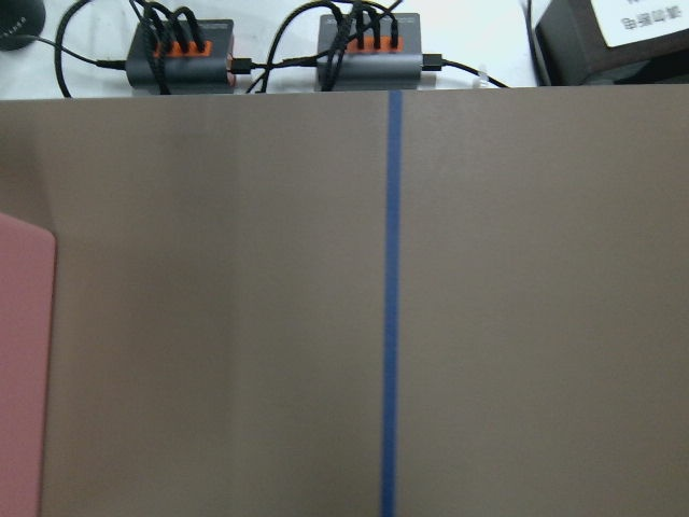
> Compute the depth of pixel (126,333) in camera coordinates. A rough figure will do. Reply in plain English.
It's 36 cm away.
> Compute the depth of pixel (371,225) in camera coordinates. A rough figure will do. Reply in plain English.
It's 36 cm away.
> Compute the depth of pixel (29,332) in camera coordinates. A rough figure will do. Reply in plain English.
It's 33 cm away.
> Compute the depth of pixel (57,67) in camera coordinates. A rough figure will do. Reply in plain English.
It's 39 cm away.
> Compute the depth of pixel (427,330) in camera coordinates. A rough figure will do. Reply in plain English.
It's 35 cm away.
> Compute the depth of pixel (204,285) in camera coordinates. A rough figure will do. Reply in plain English.
It's 36 cm away.
